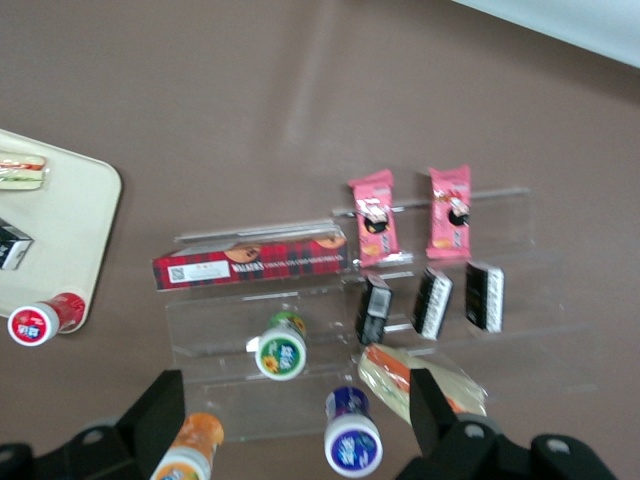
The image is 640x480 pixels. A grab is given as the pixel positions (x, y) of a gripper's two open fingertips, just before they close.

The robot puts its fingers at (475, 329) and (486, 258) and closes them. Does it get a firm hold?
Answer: Yes

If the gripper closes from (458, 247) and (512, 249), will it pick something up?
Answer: No

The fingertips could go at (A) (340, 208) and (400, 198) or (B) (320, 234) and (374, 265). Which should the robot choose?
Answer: A

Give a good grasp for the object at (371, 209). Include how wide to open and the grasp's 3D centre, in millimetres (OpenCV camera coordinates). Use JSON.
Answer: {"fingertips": [[346, 213], [395, 204]], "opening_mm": 69, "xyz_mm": [65, -44, 538]}

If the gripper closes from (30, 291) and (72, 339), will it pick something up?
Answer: Yes

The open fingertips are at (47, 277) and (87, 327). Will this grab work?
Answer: No

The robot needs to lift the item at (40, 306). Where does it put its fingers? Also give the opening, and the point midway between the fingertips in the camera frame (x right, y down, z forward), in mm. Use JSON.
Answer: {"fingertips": [[34, 294], [58, 343]], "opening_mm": 75, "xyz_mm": [-384, 109, 527]}

